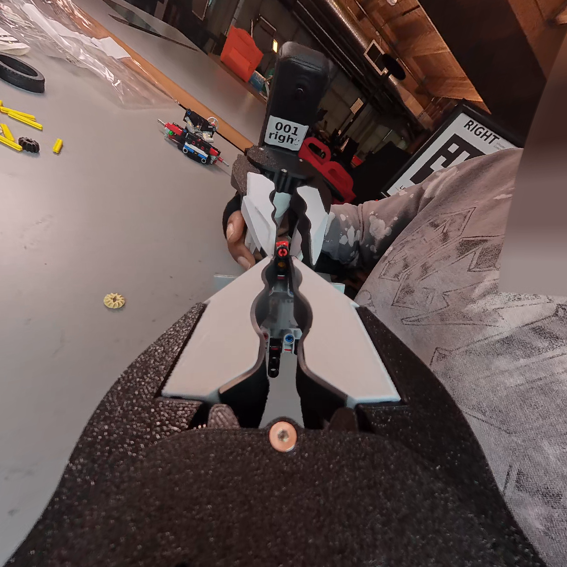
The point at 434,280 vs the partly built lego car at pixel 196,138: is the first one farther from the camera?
No.
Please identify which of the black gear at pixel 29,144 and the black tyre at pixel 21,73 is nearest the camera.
The black gear.
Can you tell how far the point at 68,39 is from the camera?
Approx. 354 millimeters.
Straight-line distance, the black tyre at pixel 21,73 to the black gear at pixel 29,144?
Approx. 129 millimeters.
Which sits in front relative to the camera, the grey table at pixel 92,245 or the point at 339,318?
The point at 339,318.
